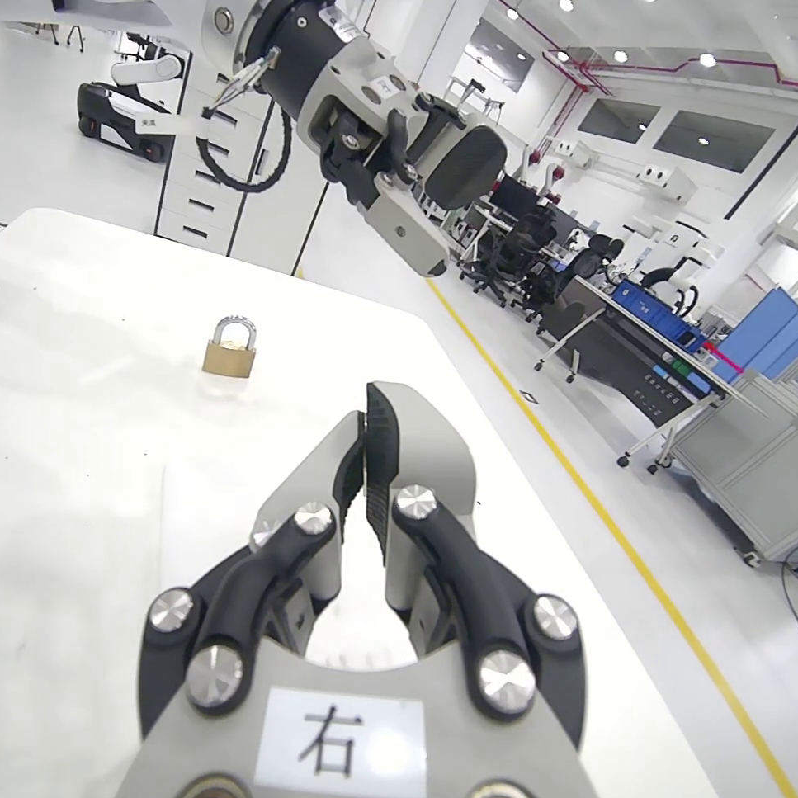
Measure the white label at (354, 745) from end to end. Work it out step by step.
Actual size ≈ 2.2 cm
Endpoints: (261, 736), (426, 753)
Apparent size = √((426 - 261)² + (753 - 736)²) = 166 px
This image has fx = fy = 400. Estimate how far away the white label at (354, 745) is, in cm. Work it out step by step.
Depth = focal length × actual size / apparent size = 400 × 2.2 / 166 = 5.3 cm
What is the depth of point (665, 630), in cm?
142.8
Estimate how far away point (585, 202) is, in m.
5.711
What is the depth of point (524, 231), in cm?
435.8
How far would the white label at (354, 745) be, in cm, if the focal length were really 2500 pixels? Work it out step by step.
Depth = focal length × actual size / apparent size = 2500 × 2.2 / 166 = 33.1 cm
